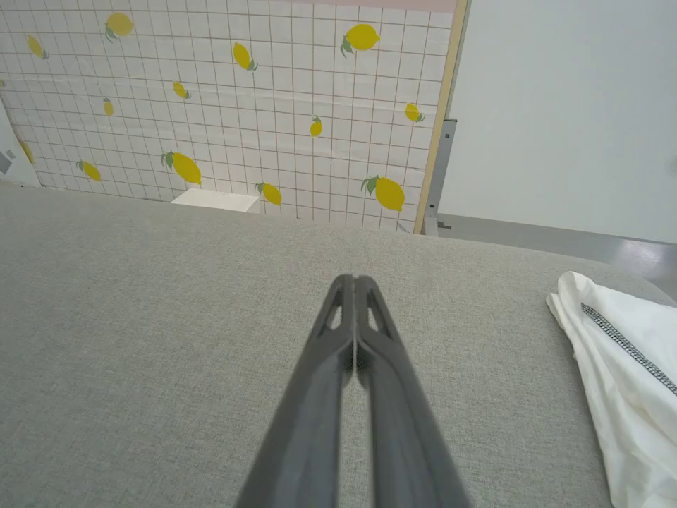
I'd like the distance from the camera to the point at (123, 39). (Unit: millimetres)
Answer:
It's 856 mm away.
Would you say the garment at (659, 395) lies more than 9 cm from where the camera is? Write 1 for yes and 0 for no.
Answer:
1
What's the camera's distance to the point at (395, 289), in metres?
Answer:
Its depth is about 0.350 m.
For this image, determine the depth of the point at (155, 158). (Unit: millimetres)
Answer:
That's 1034 mm.
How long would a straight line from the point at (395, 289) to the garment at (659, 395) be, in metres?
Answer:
roughly 0.210 m
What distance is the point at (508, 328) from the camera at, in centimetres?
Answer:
Looks like 31.4 cm.
